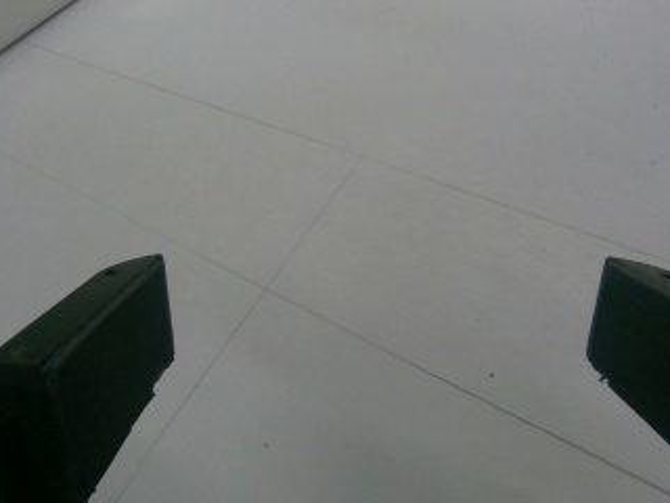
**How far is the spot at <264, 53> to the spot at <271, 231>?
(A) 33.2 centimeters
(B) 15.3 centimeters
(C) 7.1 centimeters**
B

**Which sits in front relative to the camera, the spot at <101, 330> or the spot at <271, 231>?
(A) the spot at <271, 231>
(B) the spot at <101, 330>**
B

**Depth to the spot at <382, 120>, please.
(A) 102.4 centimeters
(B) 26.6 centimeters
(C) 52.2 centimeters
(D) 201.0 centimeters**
B

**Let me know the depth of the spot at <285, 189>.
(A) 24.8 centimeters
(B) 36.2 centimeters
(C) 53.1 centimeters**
A

